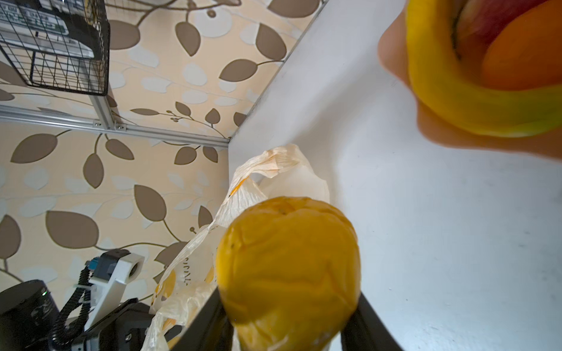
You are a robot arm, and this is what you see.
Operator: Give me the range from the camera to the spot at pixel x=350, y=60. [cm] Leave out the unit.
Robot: 30.7
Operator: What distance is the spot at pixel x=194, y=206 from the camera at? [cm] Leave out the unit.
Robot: 84.6
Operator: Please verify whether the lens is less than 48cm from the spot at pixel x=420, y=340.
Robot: Yep.
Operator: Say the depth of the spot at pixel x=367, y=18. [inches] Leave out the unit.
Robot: 11.1
